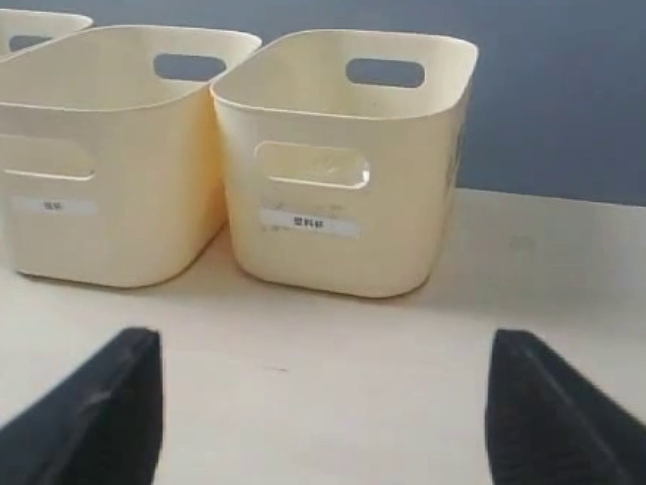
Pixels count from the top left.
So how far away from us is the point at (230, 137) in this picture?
489mm
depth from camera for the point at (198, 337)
490mm
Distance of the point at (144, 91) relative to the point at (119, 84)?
25mm
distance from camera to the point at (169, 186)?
505mm
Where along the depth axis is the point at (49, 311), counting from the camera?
517mm
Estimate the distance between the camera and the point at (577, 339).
488mm
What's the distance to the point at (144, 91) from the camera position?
707mm
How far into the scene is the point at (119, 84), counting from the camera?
694mm
